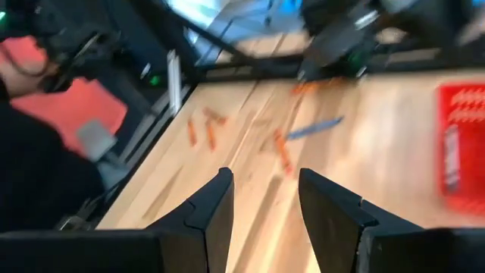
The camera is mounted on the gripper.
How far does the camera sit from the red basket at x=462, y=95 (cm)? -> Approximately 28.8 cm
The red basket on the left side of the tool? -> No
